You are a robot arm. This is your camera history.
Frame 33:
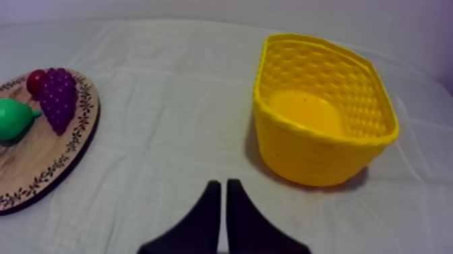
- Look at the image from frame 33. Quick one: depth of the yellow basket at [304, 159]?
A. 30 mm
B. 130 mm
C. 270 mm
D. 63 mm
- C
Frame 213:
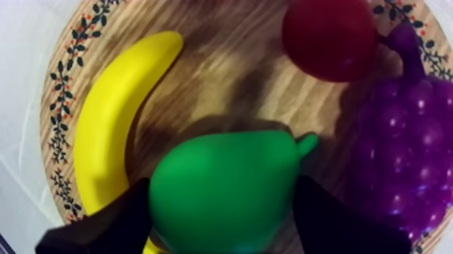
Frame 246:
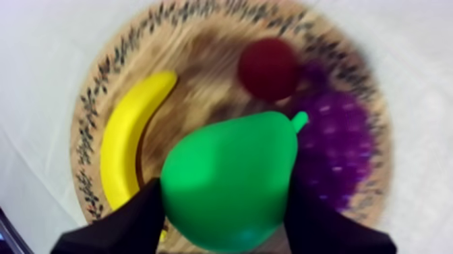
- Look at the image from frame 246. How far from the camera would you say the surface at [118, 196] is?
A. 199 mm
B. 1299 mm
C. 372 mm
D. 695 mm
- A
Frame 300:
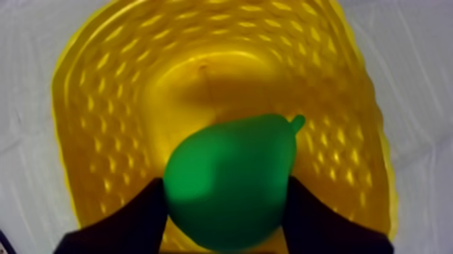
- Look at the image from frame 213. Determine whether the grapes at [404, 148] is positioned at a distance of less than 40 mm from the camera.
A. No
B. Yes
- A
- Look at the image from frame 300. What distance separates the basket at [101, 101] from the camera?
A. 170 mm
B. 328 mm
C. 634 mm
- A
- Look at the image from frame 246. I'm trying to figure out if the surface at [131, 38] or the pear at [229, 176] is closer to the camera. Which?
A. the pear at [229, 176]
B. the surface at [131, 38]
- A
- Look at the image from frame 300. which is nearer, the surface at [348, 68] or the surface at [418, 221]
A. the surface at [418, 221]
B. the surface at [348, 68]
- B
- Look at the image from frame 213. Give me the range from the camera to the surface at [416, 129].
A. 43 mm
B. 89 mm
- B
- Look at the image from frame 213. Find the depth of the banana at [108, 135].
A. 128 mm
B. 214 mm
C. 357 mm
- A
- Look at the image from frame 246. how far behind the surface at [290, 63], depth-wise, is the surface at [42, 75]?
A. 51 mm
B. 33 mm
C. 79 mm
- C
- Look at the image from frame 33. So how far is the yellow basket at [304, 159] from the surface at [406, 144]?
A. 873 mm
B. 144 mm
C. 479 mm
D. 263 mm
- D
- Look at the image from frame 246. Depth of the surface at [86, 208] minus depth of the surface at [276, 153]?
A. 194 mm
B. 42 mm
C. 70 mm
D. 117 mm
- D
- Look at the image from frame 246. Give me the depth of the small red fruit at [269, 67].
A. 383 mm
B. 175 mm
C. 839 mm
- B
